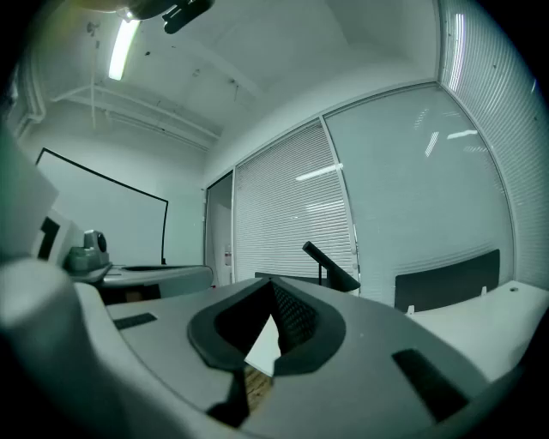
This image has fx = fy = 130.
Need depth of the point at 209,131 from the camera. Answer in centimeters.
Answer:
208.2
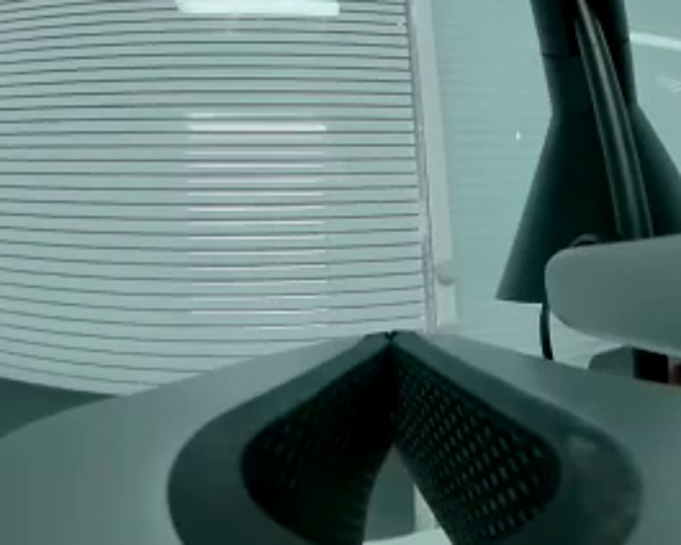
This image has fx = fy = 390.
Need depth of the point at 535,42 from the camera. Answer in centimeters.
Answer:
58.3
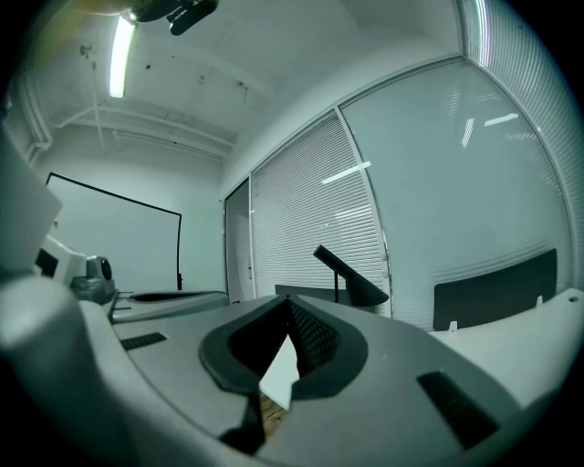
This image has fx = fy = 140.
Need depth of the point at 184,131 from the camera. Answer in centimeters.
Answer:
175.7
